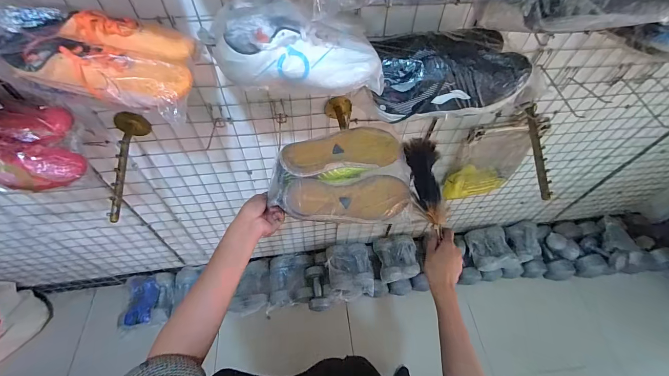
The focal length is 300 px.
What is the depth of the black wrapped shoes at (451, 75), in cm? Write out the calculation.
Edges: (371, 93), (532, 71)
True size ≈ 30.2 cm
Apparent size = √((532 − 371)² + (93 − 71)²) = 162 px
Depth = focal length × true size / apparent size = 300 × 30.2 / 162 = 55.9 cm
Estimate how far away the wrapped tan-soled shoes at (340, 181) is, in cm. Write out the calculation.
Edges: (271, 177), (411, 177)
True size ≈ 27.8 cm
Apparent size = 411 − 271 = 140 px
Depth = focal length × true size / apparent size = 300 × 27.8 / 140 = 59.6 cm
